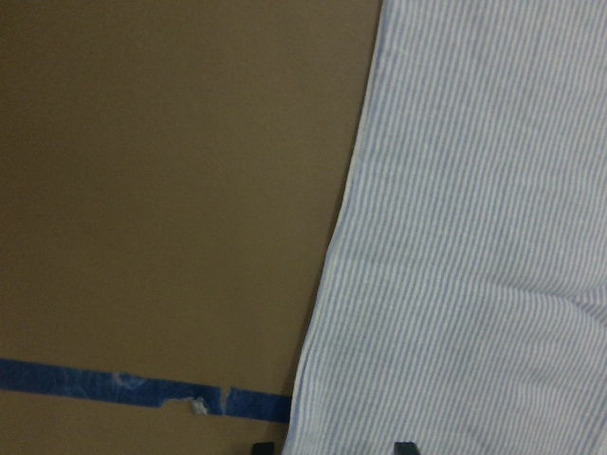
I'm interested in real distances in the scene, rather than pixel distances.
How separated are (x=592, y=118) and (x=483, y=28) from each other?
5.5 centimetres

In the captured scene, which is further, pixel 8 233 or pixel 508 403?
pixel 508 403

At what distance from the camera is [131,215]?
136 millimetres

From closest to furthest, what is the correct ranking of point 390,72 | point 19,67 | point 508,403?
1. point 19,67
2. point 390,72
3. point 508,403

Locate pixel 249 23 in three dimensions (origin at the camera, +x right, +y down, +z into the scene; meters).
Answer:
(-0.016, -0.063, 0.134)

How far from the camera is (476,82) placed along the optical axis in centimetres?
15.2

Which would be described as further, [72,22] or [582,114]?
[582,114]

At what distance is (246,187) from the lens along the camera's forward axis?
14.2cm

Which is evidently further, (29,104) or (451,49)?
(451,49)

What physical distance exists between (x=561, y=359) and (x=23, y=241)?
195 mm

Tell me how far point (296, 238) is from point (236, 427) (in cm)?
6.9

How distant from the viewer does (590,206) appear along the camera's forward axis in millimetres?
166

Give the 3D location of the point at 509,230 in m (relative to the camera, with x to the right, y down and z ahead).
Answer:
(0.075, 0.000, 0.161)

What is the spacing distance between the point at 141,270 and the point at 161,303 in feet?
0.04

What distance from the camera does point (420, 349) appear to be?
16.1 cm

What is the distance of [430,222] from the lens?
0.510 ft

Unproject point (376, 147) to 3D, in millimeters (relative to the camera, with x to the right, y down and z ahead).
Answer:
(24, -28, 148)

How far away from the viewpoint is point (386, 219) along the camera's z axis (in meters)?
0.15

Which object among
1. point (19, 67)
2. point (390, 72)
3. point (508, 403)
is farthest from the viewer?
point (508, 403)

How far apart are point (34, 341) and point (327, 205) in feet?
0.33

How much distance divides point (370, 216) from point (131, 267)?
0.260ft

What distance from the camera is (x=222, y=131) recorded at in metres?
0.14

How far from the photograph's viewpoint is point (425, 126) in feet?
0.49
